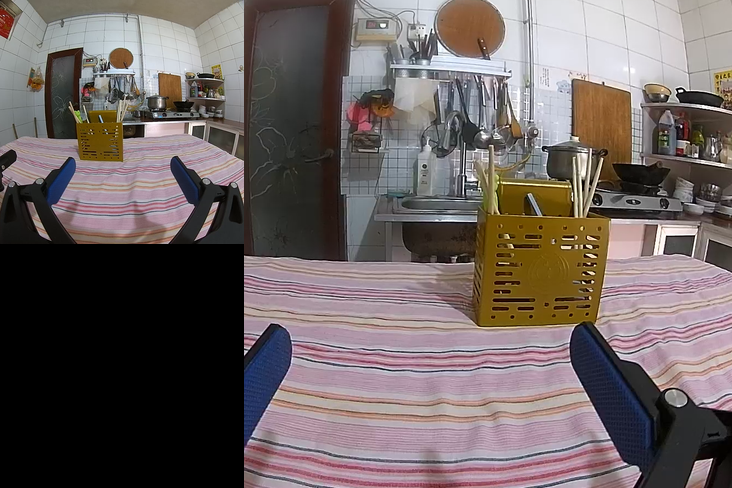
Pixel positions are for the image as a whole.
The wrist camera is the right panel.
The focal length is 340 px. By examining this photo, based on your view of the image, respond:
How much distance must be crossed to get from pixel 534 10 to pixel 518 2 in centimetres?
10.7

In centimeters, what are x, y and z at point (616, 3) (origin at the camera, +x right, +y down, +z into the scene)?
(92.8, -153.6, 171.0)

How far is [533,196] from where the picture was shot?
1.437 ft

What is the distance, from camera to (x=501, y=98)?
159.4 cm

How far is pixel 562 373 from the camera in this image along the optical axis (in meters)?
0.29

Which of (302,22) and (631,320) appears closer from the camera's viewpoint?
(631,320)

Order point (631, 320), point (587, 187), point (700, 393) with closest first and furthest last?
point (700, 393) → point (631, 320) → point (587, 187)

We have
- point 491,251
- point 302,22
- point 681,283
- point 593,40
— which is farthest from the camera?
point 593,40

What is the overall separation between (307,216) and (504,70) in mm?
1254

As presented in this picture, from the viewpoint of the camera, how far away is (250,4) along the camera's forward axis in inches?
44.29

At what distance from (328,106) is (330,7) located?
22.18 inches

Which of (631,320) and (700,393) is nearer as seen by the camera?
(700,393)

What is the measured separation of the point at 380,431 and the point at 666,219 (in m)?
1.52

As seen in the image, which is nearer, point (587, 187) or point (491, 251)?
point (491, 251)

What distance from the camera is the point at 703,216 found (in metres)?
1.67

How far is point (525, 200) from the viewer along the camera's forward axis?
1.434 feet

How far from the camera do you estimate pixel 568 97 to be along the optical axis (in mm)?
1745

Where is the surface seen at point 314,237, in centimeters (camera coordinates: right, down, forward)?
(-87.1, -3.1, 156.0)

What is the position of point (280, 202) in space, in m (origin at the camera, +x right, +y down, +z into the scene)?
(-1.036, -0.210, 1.473)

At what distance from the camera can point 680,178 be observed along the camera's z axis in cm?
193.7

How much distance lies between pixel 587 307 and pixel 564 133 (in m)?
1.56

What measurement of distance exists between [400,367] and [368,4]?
5.774 feet

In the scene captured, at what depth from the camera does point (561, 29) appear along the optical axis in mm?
1648
